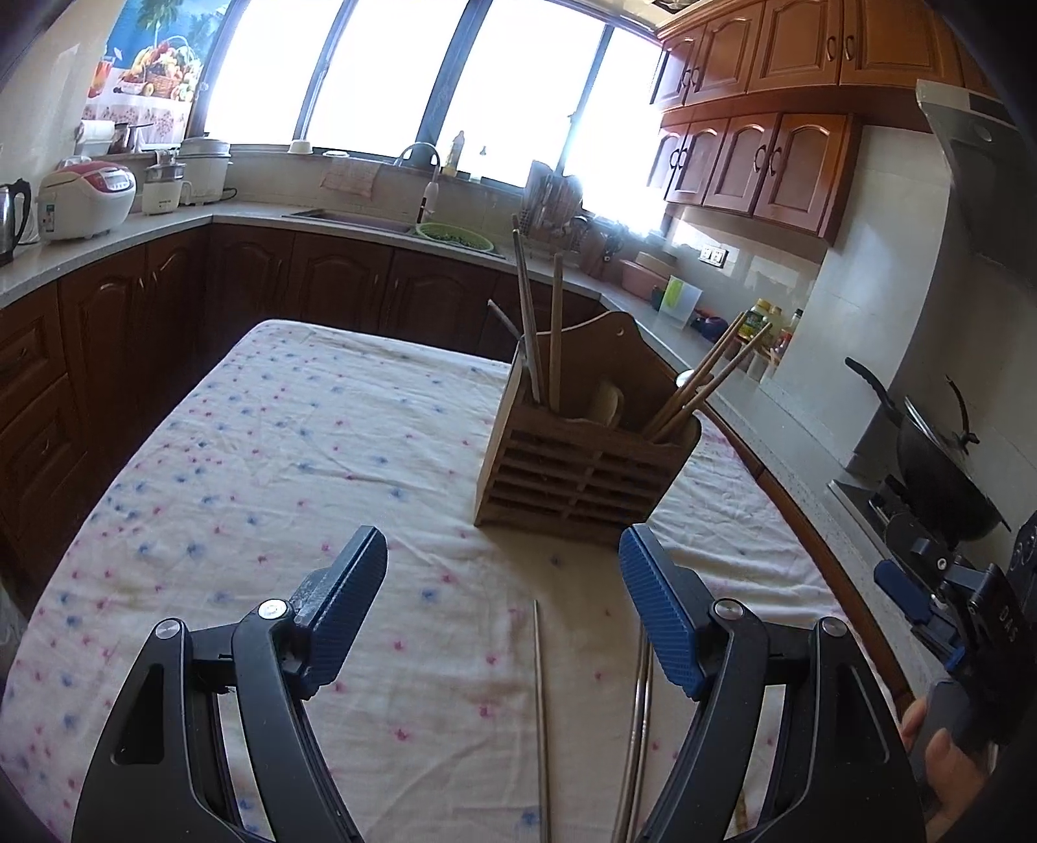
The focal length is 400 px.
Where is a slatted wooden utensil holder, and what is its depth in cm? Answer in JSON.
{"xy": [567, 475], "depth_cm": 29.0}
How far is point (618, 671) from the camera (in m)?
0.23
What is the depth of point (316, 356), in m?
0.47
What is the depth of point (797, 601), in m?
0.32
